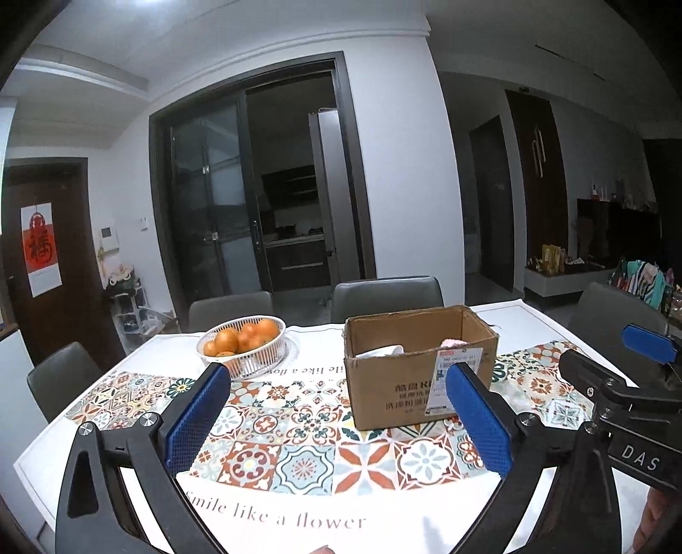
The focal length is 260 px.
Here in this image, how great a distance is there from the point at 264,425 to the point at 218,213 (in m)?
1.657

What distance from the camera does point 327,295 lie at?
10.769 ft

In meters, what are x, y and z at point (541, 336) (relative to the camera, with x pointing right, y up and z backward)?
(0.544, -0.125, -0.537)

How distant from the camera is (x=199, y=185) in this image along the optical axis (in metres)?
1.632

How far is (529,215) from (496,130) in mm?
1104

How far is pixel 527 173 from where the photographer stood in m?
1.943

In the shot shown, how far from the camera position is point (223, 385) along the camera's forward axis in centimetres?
10.6

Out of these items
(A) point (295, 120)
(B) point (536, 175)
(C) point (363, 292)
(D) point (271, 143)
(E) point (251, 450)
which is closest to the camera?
(E) point (251, 450)

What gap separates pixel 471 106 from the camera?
2367 millimetres

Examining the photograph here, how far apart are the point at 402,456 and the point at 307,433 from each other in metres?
0.168

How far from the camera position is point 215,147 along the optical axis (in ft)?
5.059

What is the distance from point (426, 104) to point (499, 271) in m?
2.438

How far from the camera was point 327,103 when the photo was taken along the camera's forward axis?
203.0 cm

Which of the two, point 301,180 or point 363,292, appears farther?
point 301,180

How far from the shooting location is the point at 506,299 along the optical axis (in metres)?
2.473

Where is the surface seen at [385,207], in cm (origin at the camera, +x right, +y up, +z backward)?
(28.6, 49.2, -150.0)

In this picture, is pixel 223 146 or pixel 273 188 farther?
pixel 273 188

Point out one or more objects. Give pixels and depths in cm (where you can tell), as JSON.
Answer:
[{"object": "white ribbed plastic basket", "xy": [256, 362], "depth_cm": 59.2}, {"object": "patterned tile-print tablecloth", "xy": [299, 431], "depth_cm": 41.4}, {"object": "cardboard box", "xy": [397, 390], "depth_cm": 36.1}, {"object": "white cloth", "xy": [380, 350]}, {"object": "table", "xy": [503, 313], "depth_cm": 70.5}]
